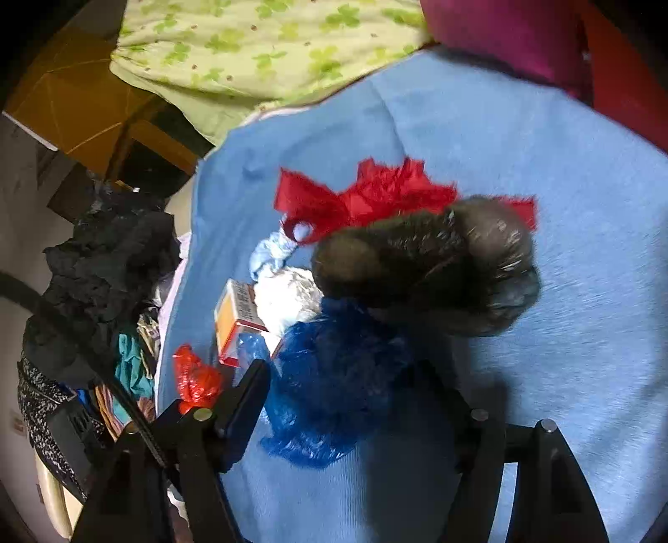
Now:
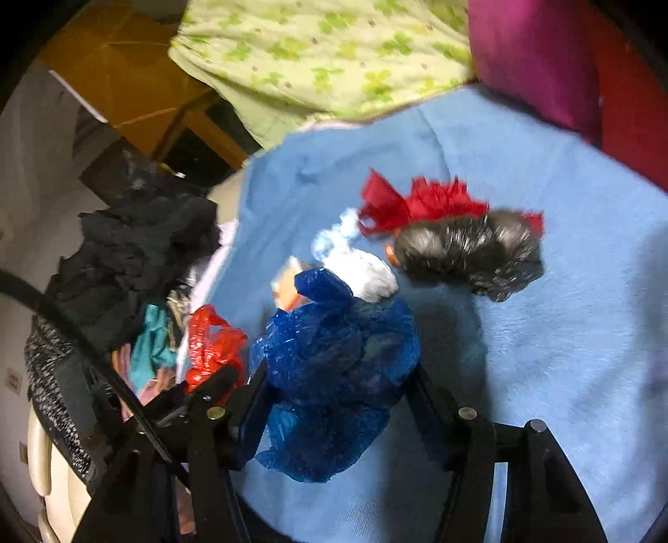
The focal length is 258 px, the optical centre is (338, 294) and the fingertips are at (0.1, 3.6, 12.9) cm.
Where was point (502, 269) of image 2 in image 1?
[484, 287]
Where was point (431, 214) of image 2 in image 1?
[376, 210]
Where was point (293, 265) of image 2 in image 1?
[229, 289]
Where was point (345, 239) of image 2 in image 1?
[281, 251]
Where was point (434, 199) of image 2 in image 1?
[379, 191]
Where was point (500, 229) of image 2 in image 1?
[474, 231]
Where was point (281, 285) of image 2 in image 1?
[220, 314]
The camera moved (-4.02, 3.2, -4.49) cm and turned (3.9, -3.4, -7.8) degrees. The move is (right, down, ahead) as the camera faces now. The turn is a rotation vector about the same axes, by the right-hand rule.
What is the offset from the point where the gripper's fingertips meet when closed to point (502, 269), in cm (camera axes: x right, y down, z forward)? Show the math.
In image 1: (484, 287)
Lens distortion: too large to triangulate
Depth ≈ 14.6 cm
Right of the camera ≈ 10.9 cm
Down from the camera ≈ -1.7 cm
Offset = (right, down, depth) − fingertips = (10.9, -1.7, 14.6) − (0.1, 3.6, 12.9) = (10.8, -5.3, 1.7) cm
Between the fingers? no
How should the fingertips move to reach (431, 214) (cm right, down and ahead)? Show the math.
In image 1: (376, 210)
Lens distortion: too large to triangulate
Depth ≈ 20.8 cm
Right of the camera ≈ 8.1 cm
Down from the camera ≈ -7.1 cm
Offset = (right, down, depth) − fingertips = (8.1, -7.1, 20.8) − (0.1, 3.6, 12.9) = (8.0, -10.7, 7.9) cm
Between the fingers? no
